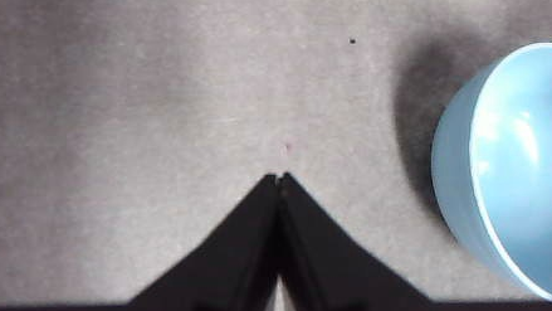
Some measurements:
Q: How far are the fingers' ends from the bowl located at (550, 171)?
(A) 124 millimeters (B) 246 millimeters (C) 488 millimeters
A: (B)
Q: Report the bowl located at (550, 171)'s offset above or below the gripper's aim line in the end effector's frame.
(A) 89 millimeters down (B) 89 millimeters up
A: (A)
